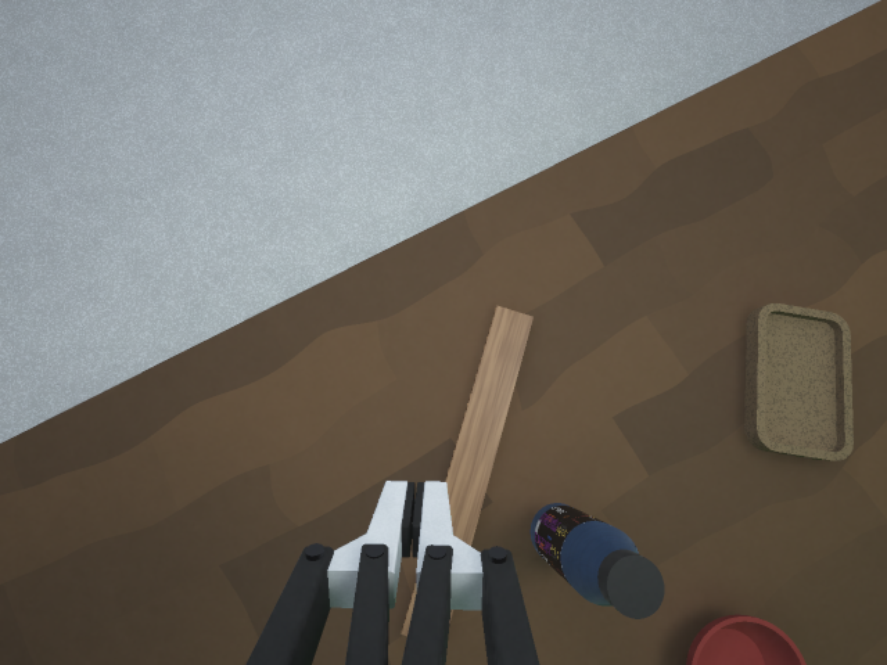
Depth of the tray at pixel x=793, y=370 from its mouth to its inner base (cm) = 0.8
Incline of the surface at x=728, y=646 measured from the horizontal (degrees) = 0
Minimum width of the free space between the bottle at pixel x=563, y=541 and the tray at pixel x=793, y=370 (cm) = 15.7
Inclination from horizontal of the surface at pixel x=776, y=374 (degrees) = 0
